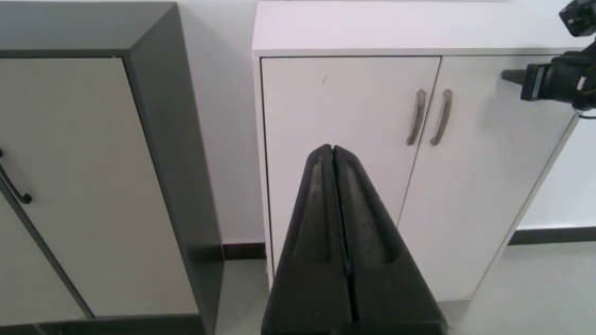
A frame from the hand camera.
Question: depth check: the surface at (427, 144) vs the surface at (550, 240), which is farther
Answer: The farther one is the surface at (550, 240).

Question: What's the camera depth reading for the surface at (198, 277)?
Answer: It's about 794 mm away.

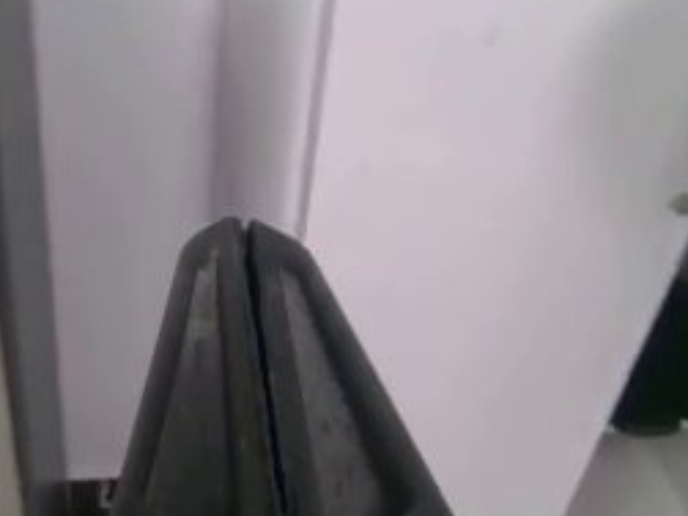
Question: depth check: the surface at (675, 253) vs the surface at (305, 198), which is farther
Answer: The farther one is the surface at (675, 253).

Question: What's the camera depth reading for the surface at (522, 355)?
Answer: It's about 641 mm away.

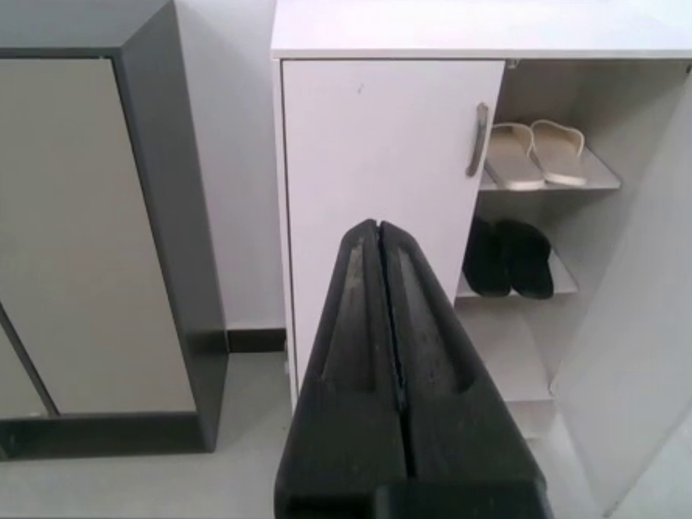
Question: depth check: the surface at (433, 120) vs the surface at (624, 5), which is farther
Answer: The farther one is the surface at (624, 5).

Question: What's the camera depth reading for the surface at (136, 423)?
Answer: It's about 1003 mm away.

